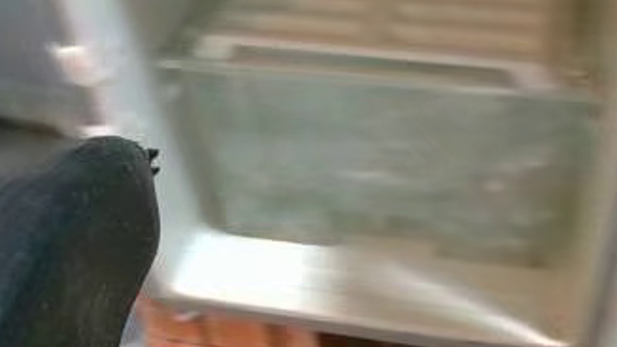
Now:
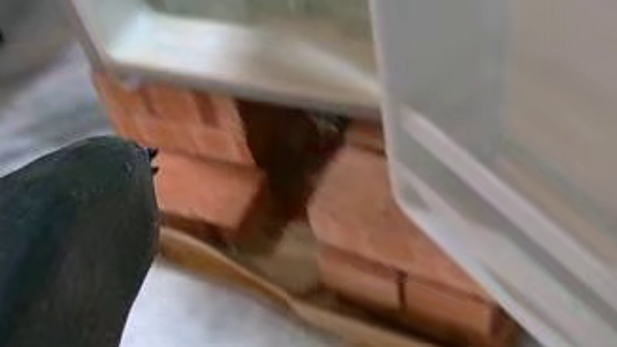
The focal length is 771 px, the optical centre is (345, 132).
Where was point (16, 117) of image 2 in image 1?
hidden
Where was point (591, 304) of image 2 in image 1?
out of view
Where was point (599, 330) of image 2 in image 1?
out of view
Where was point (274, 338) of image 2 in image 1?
out of view
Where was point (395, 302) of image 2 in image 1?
out of view
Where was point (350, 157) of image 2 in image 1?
out of view
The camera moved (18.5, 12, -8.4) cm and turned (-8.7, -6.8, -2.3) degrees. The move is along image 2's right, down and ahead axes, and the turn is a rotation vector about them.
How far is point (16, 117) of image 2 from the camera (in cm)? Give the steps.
Match in image 1: hidden, so can't triangulate
Depth by eye ≈ 118.9 cm
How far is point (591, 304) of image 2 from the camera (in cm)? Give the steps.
Match in image 1: out of view, so can't triangulate
Depth by eye ≈ 52.3 cm
